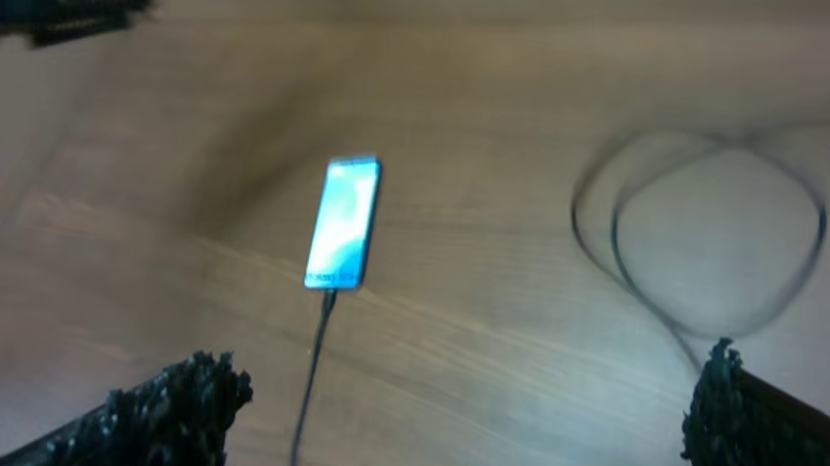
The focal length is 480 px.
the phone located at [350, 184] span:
16.5 cm
